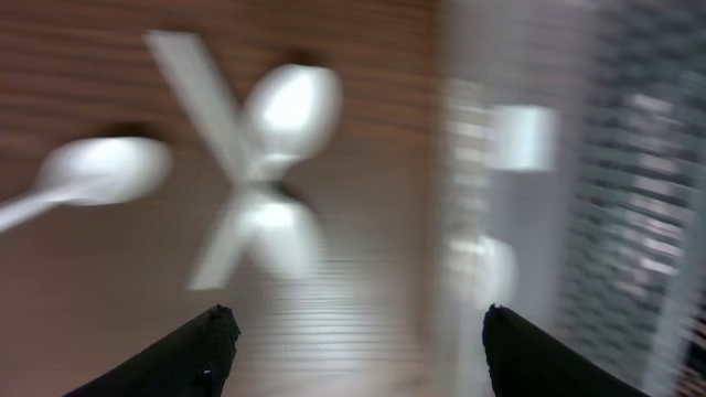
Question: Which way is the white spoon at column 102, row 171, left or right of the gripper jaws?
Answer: left

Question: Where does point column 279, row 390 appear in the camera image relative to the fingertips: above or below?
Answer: below

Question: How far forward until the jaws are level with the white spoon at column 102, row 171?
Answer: 5.1 inches

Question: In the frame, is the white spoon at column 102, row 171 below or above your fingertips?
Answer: above

